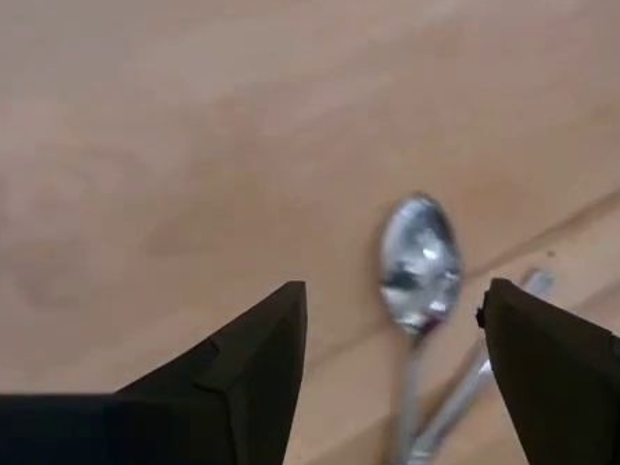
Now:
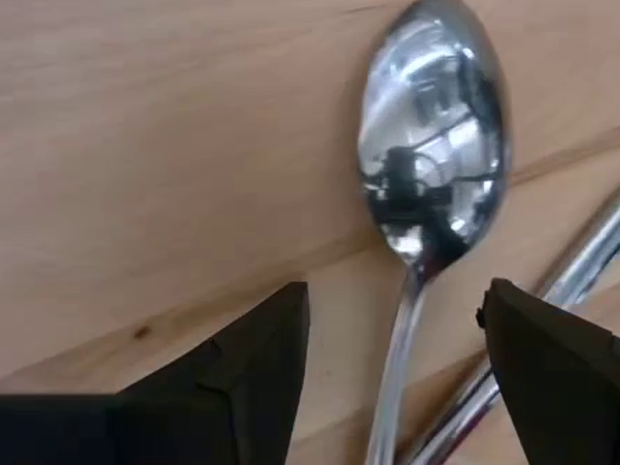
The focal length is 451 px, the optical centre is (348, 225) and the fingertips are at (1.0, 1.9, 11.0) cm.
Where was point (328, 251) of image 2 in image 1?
[358, 335]
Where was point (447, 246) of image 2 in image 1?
[431, 318]
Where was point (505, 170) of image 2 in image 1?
[460, 271]
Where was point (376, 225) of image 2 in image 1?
[387, 310]
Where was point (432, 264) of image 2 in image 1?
[423, 329]
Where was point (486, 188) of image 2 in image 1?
[450, 280]
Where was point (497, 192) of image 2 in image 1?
[457, 283]
